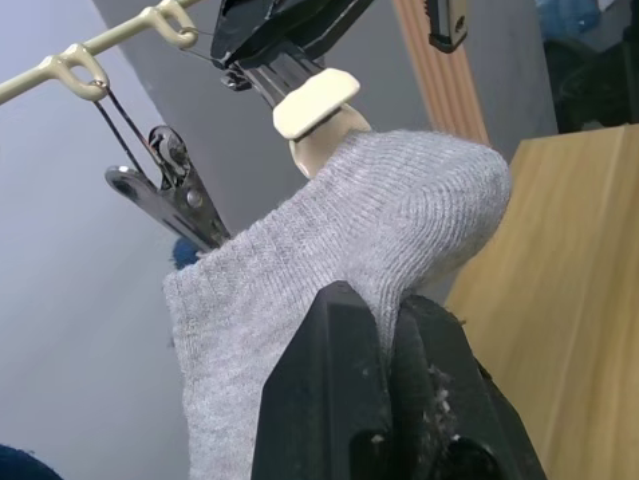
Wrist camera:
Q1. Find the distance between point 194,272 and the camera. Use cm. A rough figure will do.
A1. 14

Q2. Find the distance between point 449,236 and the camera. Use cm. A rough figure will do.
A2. 10

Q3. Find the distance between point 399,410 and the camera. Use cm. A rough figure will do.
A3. 7

